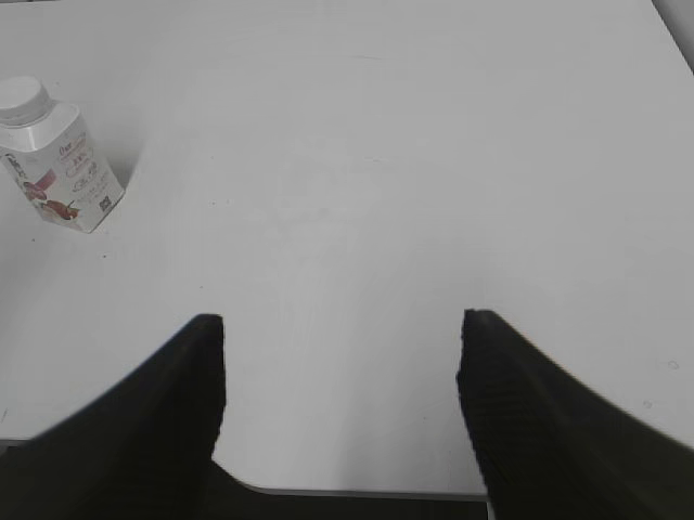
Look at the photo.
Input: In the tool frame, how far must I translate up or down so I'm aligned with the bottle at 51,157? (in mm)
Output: Down by 31 millimetres.
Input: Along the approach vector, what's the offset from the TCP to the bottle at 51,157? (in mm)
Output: About 276 millimetres.
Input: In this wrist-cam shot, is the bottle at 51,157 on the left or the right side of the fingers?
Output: Left.
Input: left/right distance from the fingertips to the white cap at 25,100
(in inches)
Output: Left by 8.3 inches.
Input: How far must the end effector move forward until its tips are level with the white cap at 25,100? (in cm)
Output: About 27.6 centimetres.
